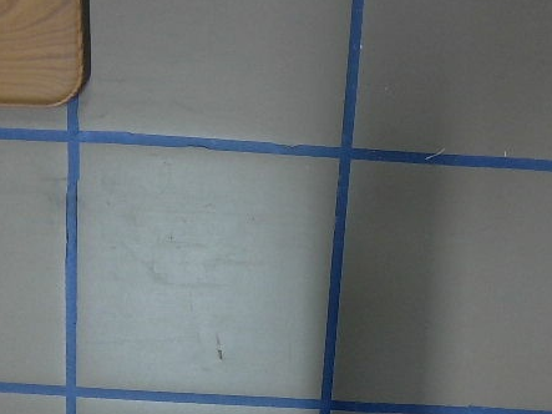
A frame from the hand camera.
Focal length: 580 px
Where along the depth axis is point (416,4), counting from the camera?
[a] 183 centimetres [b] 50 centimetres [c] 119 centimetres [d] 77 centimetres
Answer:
b
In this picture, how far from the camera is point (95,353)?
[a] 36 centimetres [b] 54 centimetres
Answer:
b
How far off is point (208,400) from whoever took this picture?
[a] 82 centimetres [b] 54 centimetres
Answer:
b
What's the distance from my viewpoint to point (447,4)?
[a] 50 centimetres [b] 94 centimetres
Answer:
a
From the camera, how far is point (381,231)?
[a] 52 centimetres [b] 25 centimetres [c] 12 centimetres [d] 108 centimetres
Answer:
a
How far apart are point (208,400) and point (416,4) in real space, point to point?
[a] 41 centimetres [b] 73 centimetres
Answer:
a
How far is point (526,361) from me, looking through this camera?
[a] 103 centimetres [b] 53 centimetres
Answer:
b
